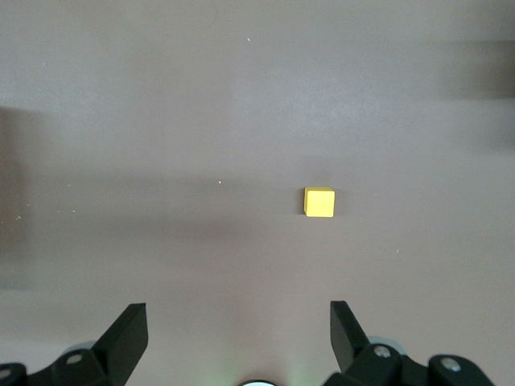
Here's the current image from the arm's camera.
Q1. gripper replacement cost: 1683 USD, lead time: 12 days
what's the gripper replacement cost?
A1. The gripper replacement costs 1683 USD.

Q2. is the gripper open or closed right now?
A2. open

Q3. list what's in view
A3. yellow block, black gripper fingers, grey surface

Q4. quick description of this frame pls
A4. A small yellow block sits on a plain grey surface, with two black gripper fingers spread apart at the bottom edge.

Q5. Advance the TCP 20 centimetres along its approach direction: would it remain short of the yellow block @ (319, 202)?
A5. Yep.

